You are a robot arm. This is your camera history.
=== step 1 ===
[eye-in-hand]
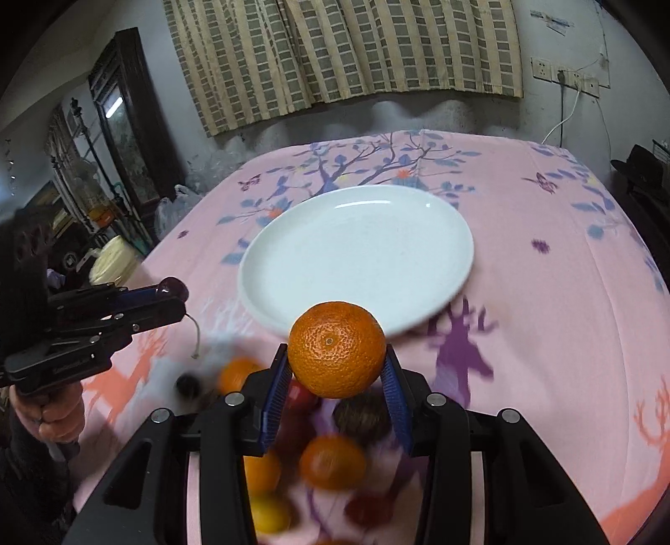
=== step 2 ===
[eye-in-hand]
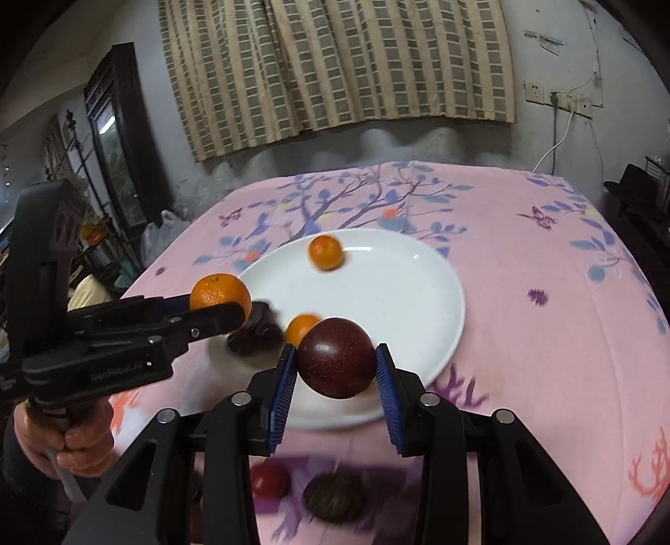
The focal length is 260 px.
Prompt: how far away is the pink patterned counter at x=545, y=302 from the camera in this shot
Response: 20.8 centimeters.

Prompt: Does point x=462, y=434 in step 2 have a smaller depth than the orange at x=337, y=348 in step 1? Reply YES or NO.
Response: YES.

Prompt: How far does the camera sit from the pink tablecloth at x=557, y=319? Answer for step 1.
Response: 17.2 centimeters.

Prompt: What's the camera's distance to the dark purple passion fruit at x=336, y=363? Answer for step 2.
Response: 11.0 centimeters.

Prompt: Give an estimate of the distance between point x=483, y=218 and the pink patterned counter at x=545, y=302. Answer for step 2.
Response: 18.6 centimeters.

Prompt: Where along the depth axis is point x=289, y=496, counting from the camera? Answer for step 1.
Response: 14.2 centimeters.

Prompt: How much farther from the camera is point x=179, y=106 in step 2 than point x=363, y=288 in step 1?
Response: 60.3 centimeters.

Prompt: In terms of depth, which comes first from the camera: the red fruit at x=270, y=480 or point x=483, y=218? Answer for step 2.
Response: The red fruit at x=270, y=480.

